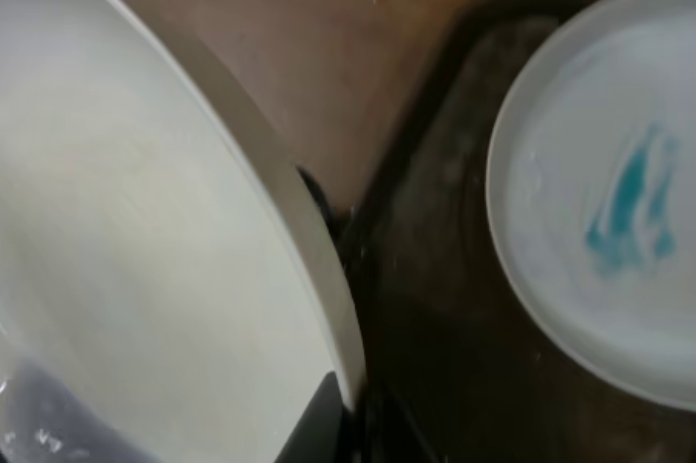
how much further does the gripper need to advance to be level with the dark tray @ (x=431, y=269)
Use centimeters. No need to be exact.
14

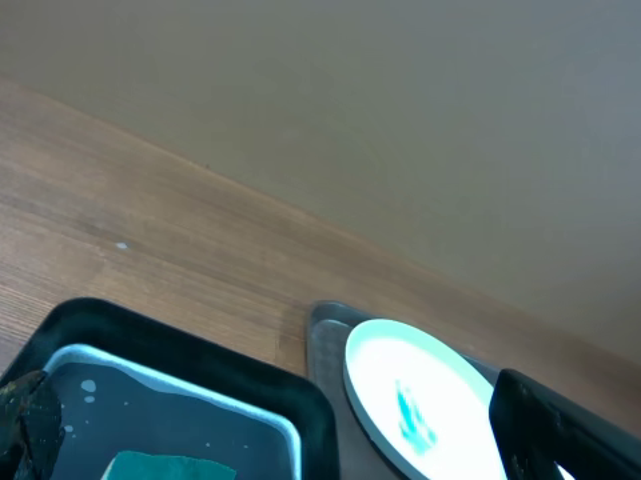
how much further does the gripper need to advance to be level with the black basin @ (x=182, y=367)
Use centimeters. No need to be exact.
15

